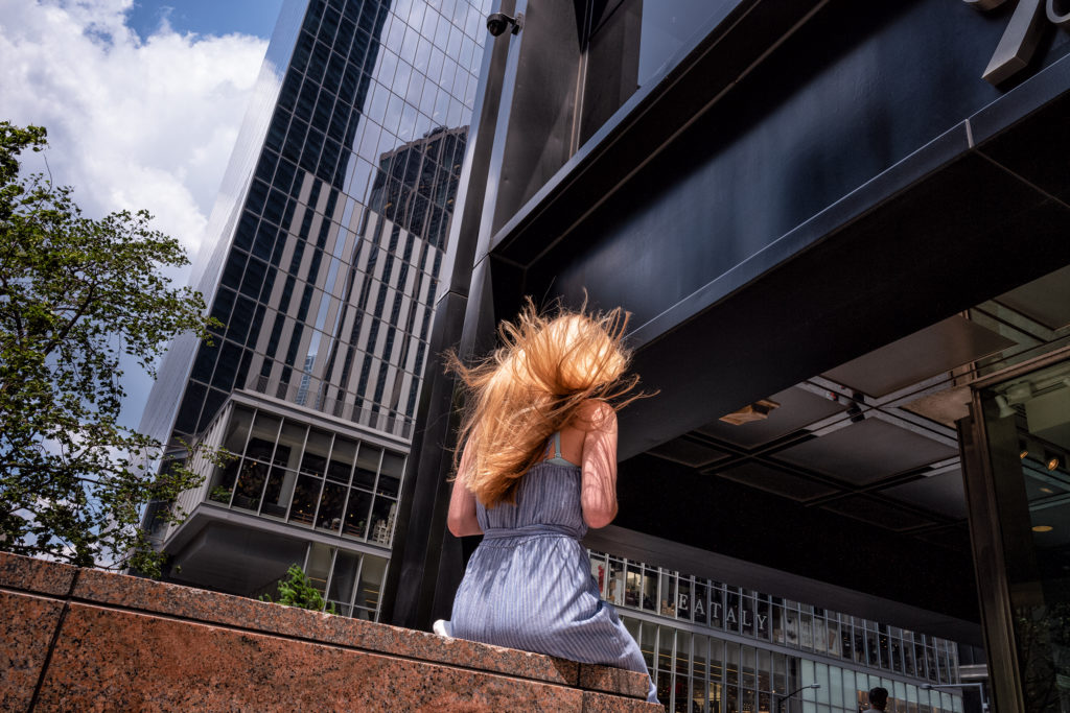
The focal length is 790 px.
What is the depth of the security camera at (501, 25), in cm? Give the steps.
Endpoints: (486, 25), (523, 22)
Actual size: about 31.2 cm
Size in pixels = sqrt((523 - 486)^2 + (25 - 22)^2) = 37 px
Distance from the camera = focal length * actual size / size in pixels = 790 * 31.2 / 37 = 666.2 cm
